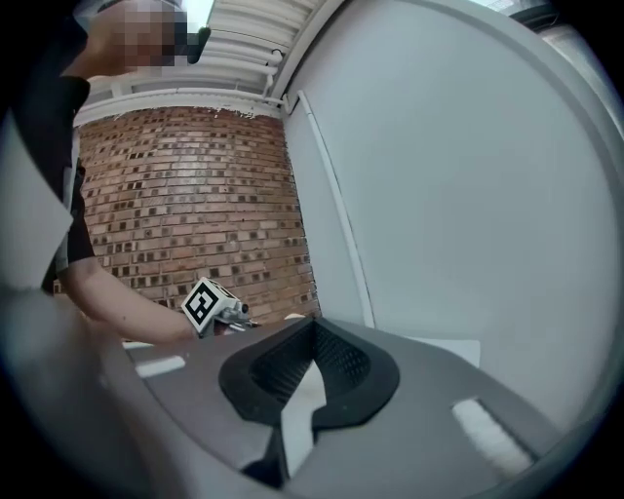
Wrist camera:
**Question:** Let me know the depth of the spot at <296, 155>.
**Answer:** 976 mm.

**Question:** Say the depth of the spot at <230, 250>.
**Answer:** The spot at <230, 250> sits about 721 mm away.

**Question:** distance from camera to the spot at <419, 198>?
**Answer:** 384 mm.

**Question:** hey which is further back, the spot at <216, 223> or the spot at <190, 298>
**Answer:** The spot at <216, 223>.

